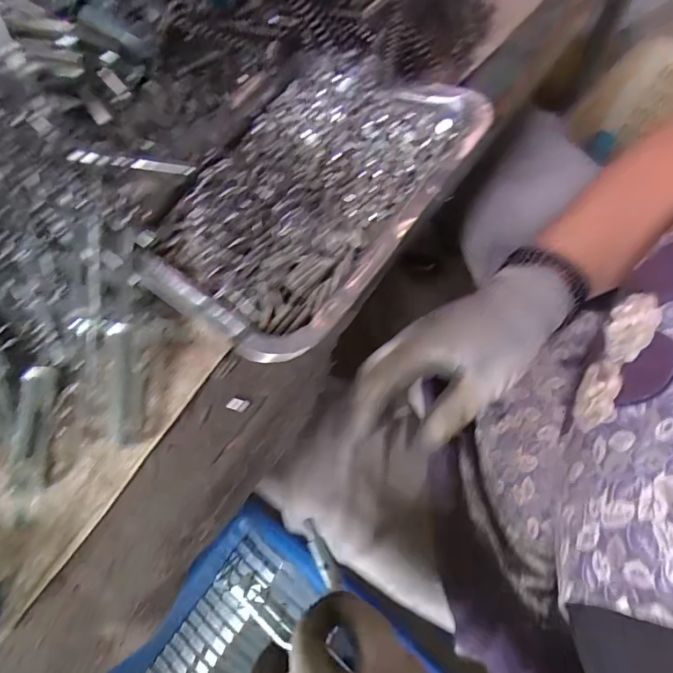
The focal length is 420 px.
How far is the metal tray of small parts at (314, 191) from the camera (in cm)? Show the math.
Edges: (459, 86), (249, 360)
True span ≈ 24.4 cm
Apparent span = √((459 - 249)² + (360 - 86)²) = 345 px
Depth = focal length · true span / apparent span = 420 · 24.4 / 345 = 29.7 cm
